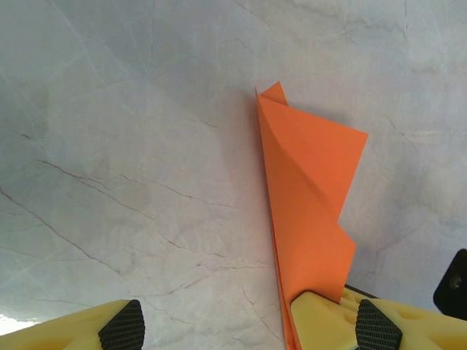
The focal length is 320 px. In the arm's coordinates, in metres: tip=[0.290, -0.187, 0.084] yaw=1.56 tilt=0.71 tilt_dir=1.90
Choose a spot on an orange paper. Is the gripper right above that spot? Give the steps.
Orange paper: at (311, 151)
Spot straight below the gripper: (154, 247)
Gap right in the image ≈ 0.093 m
Gap up in the image ≈ 0.038 m
Image right, in the arm's axes = (cos(yaw), sin(yaw)) = (cos(1.56), sin(1.56)) = (0.011, 1.000)
Image up, in the arm's axes = (-sin(yaw), cos(yaw)) = (-1.000, 0.011)
Move = gap right × image right + gap up × image up = 0.093 × (0.011, 1.000) + 0.038 × (-1.000, 0.011) = (-0.037, 0.093) m
Target = tip + move = (0.290, -0.187) + (-0.037, 0.093) = (0.253, -0.094) m
Distance to move = √((-0.037)² + 0.093²) = 0.100 m
Lined up (within 0.02 m)? 0.100 ≥ 0.02, so no
